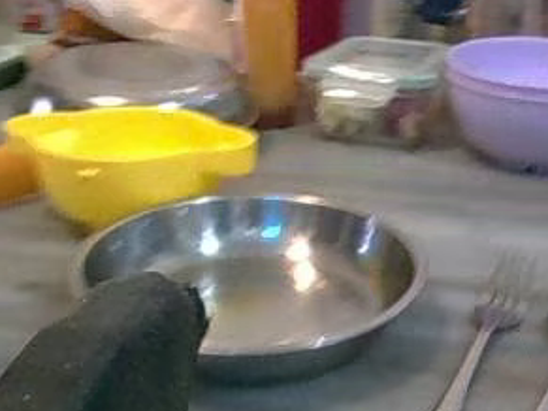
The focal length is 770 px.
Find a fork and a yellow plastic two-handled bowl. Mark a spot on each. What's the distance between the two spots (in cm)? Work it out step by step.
Fork: pixel (501, 308), depth: about 37.8 cm
Yellow plastic two-handled bowl: pixel (112, 163), depth: about 39.3 cm
Offset in the image plane: about 21.1 cm
Depth offset = 39.3 - 37.8 = 1.5 cm
Distance = sqrt(offset in the image plane^2 + depth offset^2) = sqrt(21.1^2 + 1.5^2) = 21.2 cm
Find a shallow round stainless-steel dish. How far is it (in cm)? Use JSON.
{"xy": [300, 276], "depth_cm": 38.8}
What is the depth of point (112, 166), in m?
0.393
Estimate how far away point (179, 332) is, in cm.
9.2
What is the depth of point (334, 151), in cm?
60.4
